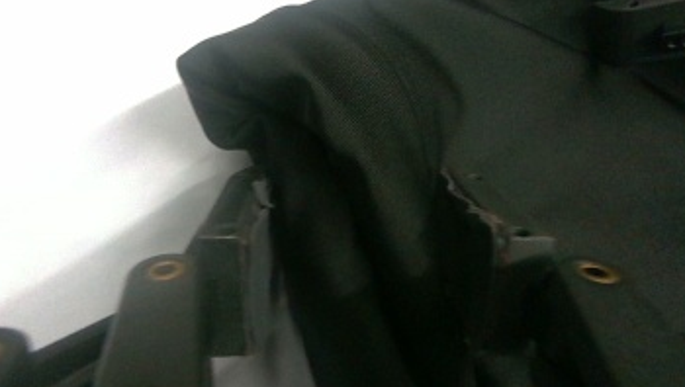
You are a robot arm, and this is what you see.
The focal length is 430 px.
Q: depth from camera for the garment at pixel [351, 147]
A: 8.9 cm.
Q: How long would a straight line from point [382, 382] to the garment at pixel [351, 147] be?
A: 4.9 cm.
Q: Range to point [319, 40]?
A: 9.4 cm.
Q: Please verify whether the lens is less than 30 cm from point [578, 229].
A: Yes.
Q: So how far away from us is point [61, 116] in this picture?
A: 11.2 cm.
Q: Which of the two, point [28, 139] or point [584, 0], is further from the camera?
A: Point [584, 0].
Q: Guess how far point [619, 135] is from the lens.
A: 17.5 cm.
